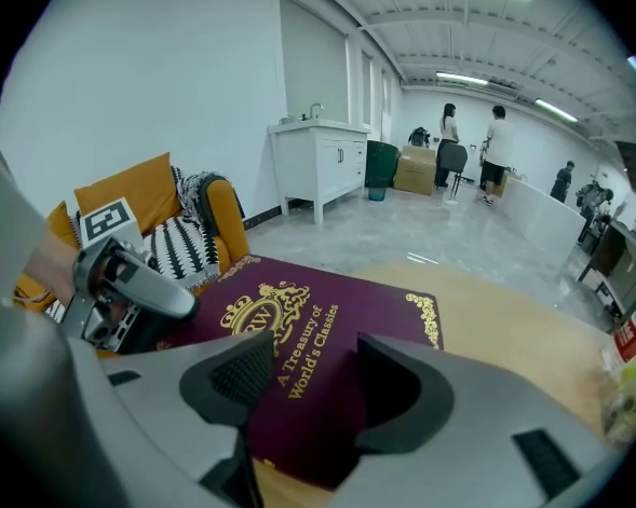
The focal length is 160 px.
Looking through the camera, the surface at [289, 385] is about 3.2 inches away.
The surface at [330, 382] lies at roughly 3.2 inches from the camera.
The estimated depth of the surface at [216, 285] from the camera is 5.1 inches.
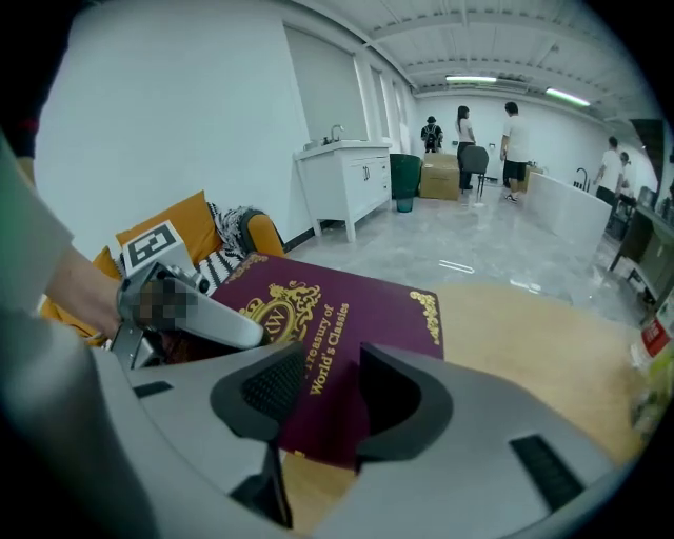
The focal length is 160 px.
Looking through the camera, the surface at [394, 203] is about 81.0 inches away.
The surface at [328, 154] lies at roughly 40.2 inches from the camera.
The estimated depth of the surface at [318, 327] from the camera is 4.9 inches.
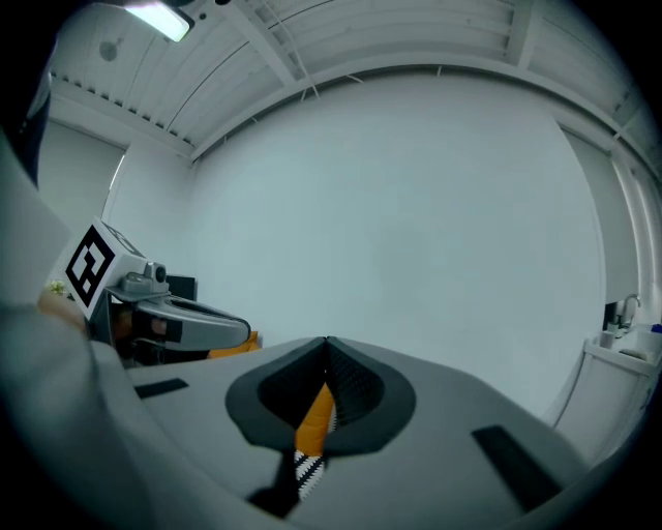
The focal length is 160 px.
Looking through the camera, the surface at [201, 245] is about 49.8 inches away.
The surface at [298, 265] lies at roughly 32.3 inches from the camera.
The estimated depth of the surface at [306, 290] from the camera is 30.9 inches.
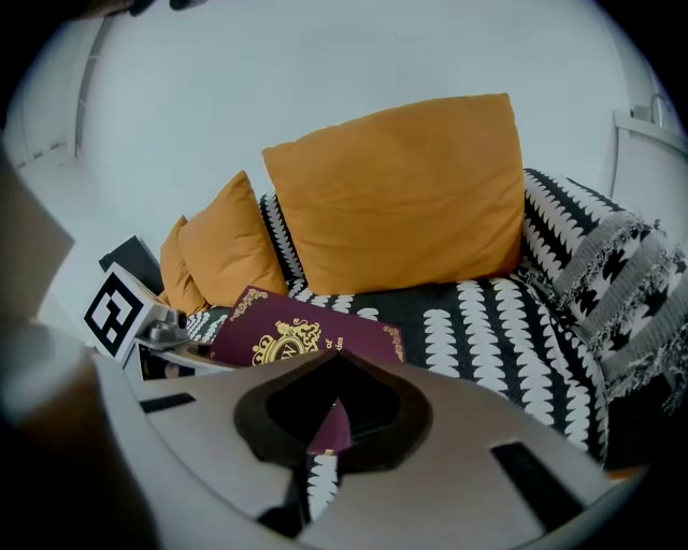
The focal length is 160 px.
Looking through the camera, the surface at [344, 127] is about 9.1 inches away.
The surface at [487, 260] lies at roughly 9.4 inches from the camera.
The estimated depth of the surface at [476, 188] from the camera is 7.7 inches.
